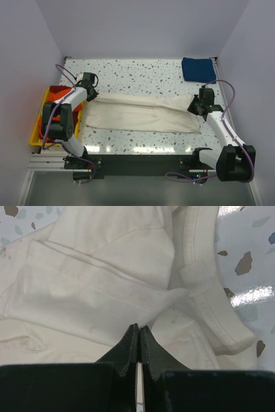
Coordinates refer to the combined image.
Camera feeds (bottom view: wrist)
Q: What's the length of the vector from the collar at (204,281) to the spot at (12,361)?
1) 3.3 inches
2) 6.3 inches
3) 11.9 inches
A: 3
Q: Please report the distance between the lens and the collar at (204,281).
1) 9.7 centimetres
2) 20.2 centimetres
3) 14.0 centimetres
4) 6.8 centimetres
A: 2
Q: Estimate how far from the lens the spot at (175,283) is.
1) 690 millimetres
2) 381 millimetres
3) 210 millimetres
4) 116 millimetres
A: 3
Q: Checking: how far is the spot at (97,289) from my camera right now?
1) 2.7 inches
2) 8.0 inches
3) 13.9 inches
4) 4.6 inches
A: 2
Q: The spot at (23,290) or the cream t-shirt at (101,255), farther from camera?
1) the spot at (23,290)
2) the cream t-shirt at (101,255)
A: 1
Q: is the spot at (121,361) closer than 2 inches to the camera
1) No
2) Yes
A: 1
